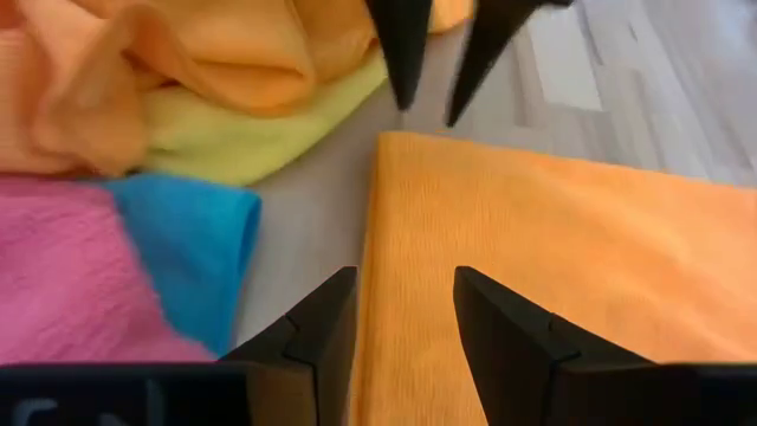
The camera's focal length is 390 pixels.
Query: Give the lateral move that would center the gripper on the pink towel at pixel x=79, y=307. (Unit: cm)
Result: Left 9 centimeters.
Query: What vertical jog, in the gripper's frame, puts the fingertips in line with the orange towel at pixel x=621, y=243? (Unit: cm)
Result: Down 3 centimeters.
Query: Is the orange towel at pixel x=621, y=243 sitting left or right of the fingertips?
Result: Right.
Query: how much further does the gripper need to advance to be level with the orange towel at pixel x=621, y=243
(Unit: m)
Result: 0.09 meters.
